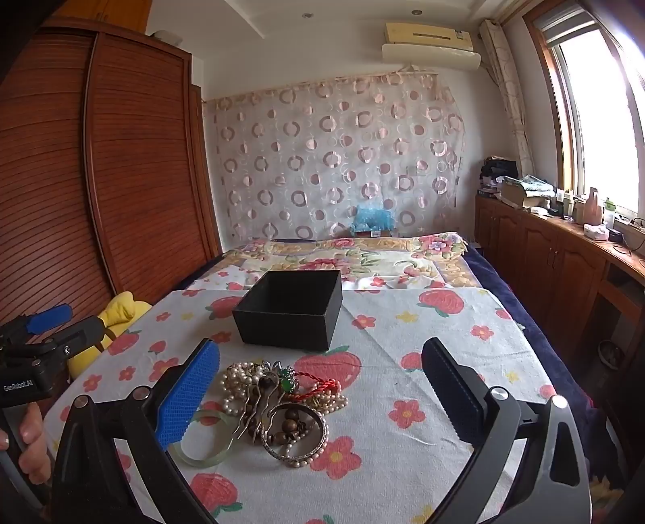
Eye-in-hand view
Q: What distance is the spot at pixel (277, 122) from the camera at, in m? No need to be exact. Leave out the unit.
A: 1.9
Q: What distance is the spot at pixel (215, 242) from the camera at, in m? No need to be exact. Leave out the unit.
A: 2.3
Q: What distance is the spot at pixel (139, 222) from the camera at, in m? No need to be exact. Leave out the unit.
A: 0.9
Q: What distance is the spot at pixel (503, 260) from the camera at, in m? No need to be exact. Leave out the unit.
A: 1.5
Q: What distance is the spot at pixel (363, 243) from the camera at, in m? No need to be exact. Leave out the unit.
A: 1.5
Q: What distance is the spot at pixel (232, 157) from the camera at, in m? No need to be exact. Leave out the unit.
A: 2.1
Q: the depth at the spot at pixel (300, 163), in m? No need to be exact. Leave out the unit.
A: 2.0
